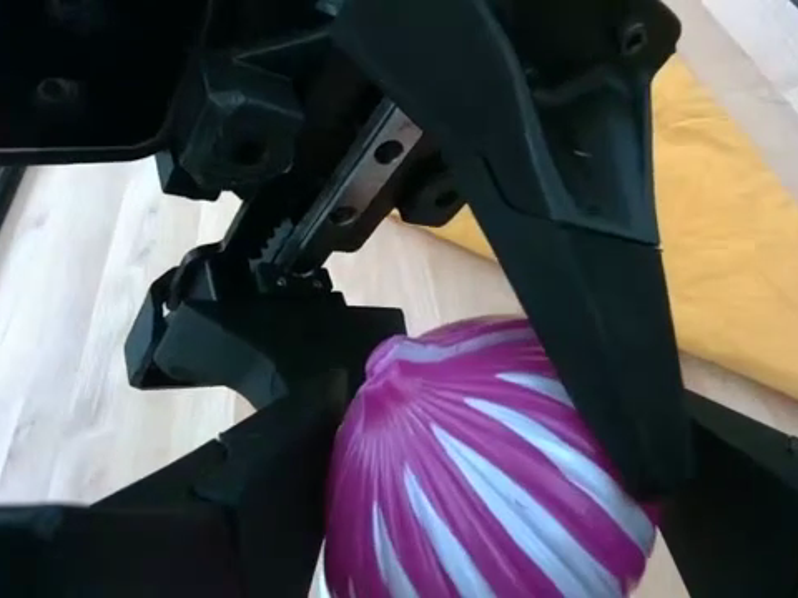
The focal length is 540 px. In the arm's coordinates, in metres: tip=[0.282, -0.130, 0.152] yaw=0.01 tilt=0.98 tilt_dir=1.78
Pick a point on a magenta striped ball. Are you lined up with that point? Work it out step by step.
Magenta striped ball: pixel (481, 509)
Going straight down, the gripper lands at: (489, 397)
Offset right in the image ≈ 0.004 m
Offset up in the image ≈ -0.029 m
Image right, in the arm's axes = (cos(yaw), sin(yaw)) = (cos(0.01), sin(0.01)) = (1.000, 0.010)
Image up, in the arm's axes = (-sin(yaw), cos(yaw)) = (-0.010, 1.000)
Move = offset right × image right + offset up × image up = 0.004 × (1.000, 0.010) + (-0.029) × (-0.010, 1.000) = (0.004, -0.029) m
New position = tip + move = (0.282, -0.130) + (0.004, -0.029) = (0.286, -0.159) m
Length of the move = √(0.004² + (-0.029)²) = 0.029 m
Lined up (within 0.02 m)? 0.029 ≥ 0.02, so no
